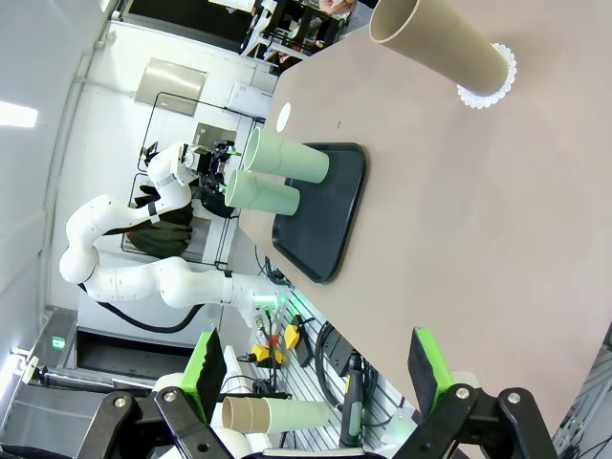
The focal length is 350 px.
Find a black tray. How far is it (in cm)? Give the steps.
Pixel: (311, 238)
Endpoints: (300, 268), (335, 143)
Apparent size = √((335 - 300)² + (268 - 143)²) = 130 px
Real size ≈ 26.3 cm
Depth = focal length · real size / apparent size = 350 · 26.3 / 130 = 70.8 cm
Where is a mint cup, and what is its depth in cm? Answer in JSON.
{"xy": [271, 153], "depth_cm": 62.7}
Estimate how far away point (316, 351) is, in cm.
86.8
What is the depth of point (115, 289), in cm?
95.4
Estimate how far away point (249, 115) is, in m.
4.198
